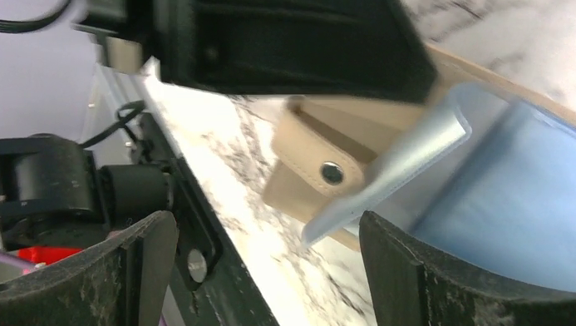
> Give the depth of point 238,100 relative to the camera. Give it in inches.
11.1 in
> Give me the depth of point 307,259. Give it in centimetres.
23.3 cm
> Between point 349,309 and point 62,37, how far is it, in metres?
0.508 m
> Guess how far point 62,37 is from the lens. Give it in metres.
0.484 m
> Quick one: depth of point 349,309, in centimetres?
20.9 cm
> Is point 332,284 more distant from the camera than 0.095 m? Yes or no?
Yes
